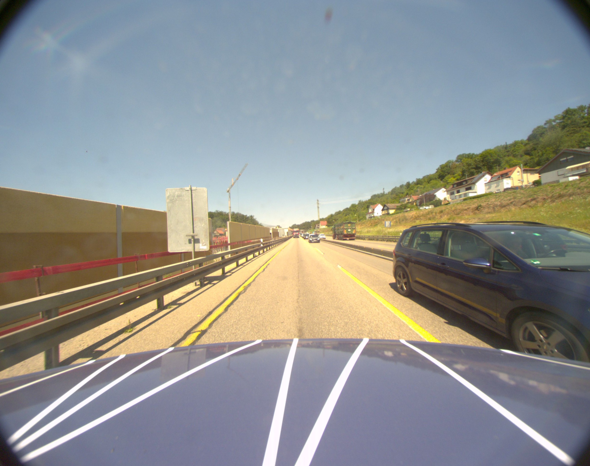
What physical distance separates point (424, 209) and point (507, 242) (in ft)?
268

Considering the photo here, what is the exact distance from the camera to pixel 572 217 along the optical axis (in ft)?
71.7

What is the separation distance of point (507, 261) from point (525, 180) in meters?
92.8

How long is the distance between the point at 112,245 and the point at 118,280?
156 cm

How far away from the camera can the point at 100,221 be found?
8.39 metres

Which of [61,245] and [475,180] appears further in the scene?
[475,180]

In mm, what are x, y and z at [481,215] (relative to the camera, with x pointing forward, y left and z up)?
(47169, -42094, 4596)

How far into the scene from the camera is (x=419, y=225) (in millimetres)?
60778

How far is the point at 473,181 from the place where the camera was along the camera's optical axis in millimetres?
75652

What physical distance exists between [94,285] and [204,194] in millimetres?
6010

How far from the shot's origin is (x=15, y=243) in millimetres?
5847

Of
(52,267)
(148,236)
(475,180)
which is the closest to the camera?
(52,267)

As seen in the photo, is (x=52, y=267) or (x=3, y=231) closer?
(x=3, y=231)

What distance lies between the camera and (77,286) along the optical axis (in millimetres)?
7417

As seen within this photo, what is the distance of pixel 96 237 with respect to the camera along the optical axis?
8.16m

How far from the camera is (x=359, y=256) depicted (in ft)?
45.4

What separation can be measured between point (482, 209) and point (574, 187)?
50.2 ft

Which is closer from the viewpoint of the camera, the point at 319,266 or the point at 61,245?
the point at 61,245

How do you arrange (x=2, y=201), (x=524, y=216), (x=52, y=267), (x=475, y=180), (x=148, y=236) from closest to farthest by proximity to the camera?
(x=2, y=201)
(x=52, y=267)
(x=148, y=236)
(x=524, y=216)
(x=475, y=180)

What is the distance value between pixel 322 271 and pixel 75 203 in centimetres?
957

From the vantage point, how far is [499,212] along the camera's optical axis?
145 ft

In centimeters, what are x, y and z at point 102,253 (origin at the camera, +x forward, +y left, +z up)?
(838, 785, -72)

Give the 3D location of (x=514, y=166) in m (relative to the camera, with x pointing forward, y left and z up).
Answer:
(64.52, -68.00, 21.26)
